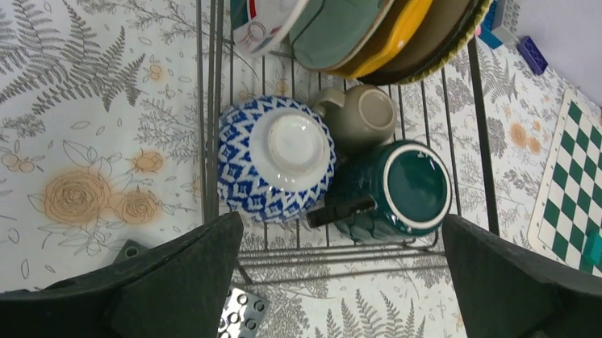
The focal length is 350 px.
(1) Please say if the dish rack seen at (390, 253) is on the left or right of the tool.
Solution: right
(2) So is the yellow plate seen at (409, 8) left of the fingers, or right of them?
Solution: right
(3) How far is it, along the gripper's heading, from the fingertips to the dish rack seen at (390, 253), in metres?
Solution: 0.103
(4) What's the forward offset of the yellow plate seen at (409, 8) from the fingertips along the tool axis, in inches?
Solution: 6.7
